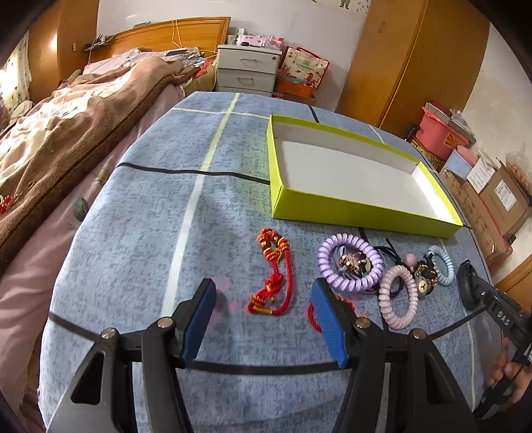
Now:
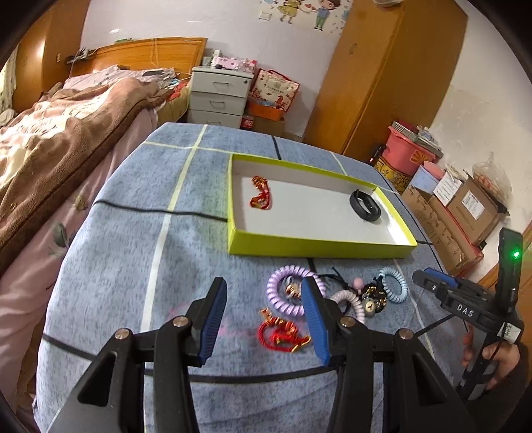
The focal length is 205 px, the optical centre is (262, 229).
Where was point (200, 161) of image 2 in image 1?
[236, 124]
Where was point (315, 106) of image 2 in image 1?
[346, 84]
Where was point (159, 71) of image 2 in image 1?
[183, 50]
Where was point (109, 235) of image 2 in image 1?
[131, 197]
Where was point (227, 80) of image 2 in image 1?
[254, 56]
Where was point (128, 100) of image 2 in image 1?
[154, 75]
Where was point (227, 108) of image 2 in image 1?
[257, 85]
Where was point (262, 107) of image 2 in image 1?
[291, 84]
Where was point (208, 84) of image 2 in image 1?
[235, 61]
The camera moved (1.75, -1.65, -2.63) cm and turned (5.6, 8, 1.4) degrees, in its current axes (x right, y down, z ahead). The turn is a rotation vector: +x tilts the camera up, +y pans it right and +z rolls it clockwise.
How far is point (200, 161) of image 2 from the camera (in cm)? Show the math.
In image 1: (236, 124)
Lens distortion: too large to triangulate
Depth by eye ≈ 29.5 cm
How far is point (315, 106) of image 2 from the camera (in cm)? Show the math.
In image 1: (346, 84)
Lens distortion: too large to triangulate
Depth by eye ≈ 152.4 cm
